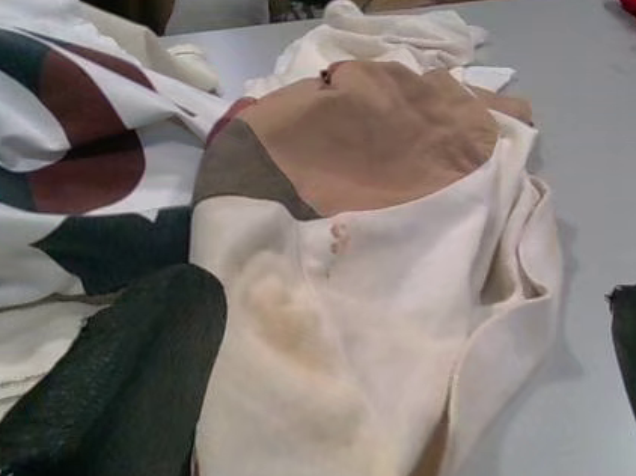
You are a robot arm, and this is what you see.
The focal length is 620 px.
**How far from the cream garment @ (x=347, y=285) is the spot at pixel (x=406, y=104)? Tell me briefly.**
Looks like 9.5 cm.

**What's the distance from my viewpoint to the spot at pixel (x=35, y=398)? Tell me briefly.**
Somewhere near 6.5 cm.

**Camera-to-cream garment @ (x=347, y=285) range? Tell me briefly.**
The camera is 19.2 cm from the cream garment @ (x=347, y=285).

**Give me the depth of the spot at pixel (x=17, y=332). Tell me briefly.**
Its depth is about 16.5 cm.

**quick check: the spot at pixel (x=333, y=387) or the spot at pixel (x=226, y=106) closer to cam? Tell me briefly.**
Closer: the spot at pixel (x=333, y=387)

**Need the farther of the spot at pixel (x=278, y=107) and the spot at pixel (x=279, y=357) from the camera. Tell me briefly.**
Probably the spot at pixel (x=278, y=107).

